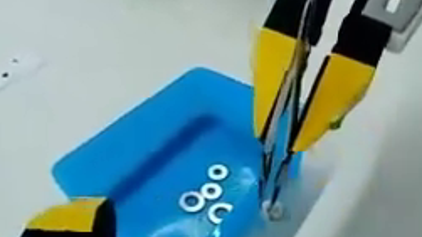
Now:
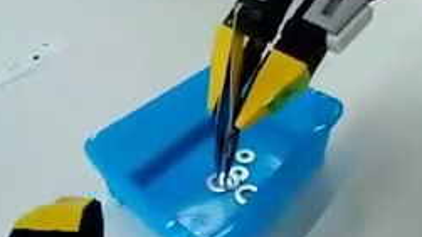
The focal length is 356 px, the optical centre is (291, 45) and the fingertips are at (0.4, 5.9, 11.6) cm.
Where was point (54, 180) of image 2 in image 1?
[25, 201]
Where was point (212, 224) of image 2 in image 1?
out of view
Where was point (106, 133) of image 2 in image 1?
[76, 154]
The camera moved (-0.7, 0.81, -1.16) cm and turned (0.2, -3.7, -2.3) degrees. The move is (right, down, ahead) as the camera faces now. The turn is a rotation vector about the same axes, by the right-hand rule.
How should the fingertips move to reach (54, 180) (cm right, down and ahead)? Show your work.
Match in image 1: (25, 201)
Lens distortion: too large to triangulate
Depth ≈ 22.8 cm
Right of the camera ≈ -19.4 cm
Down from the camera ≈ 11.1 cm
Offset = (right, down, depth) - fingertips = (-19.4, 11.1, 22.8) - (0.4, 5.9, 11.6) = (-19.8, 5.2, 11.2) cm
Would closing now pinch that exact spot? no
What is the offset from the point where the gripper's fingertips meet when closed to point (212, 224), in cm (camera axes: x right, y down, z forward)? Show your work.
Match in image 1: out of view, so can't triangulate
Depth ≈ 22.4 cm
Right of the camera ≈ -5.6 cm
Down from the camera ≈ 12.6 cm
Offset = (right, down, depth) - fingertips = (-5.6, 12.6, 22.4) - (0.4, 5.9, 11.6) = (-6.0, 6.7, 10.8) cm
Would closing now pinch that exact spot? no
